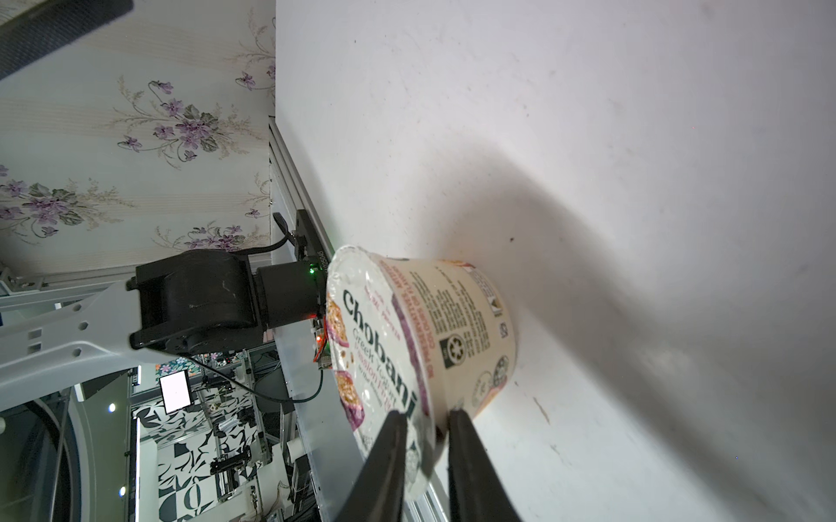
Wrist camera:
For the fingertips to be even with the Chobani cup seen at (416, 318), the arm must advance 0.9 centimeters.
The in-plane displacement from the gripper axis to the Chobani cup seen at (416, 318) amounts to 0.1 centimeters to the left and 3.4 centimeters up.
